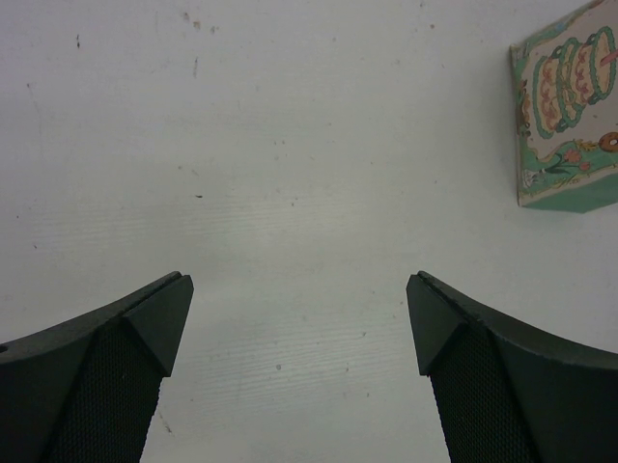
Prompt: the depth at the point at (110,336)? I need it in centimetres. Tell me briefly.
Response: 9.2 cm.

Prompt: Camera-to-point at (501,68) range? I need it in centimetres. Tell me briefly.
Response: The camera is 46.3 cm from the point at (501,68).

Prompt: How far apart are the point at (110,336) and the point at (317,246) in real space, point to point? I need it in centimetres. Tell me briefly.
Response: I get 26.6 cm.

Prompt: Could you check which is nearer to the camera, the point at (417,265) or the point at (230,212)? Tell me briefly.
Response: The point at (230,212) is closest.

Prompt: Which lies at the greater depth: the point at (408,400) or the point at (37,363)? Tell me briefly.
Response: I'd go with the point at (408,400).

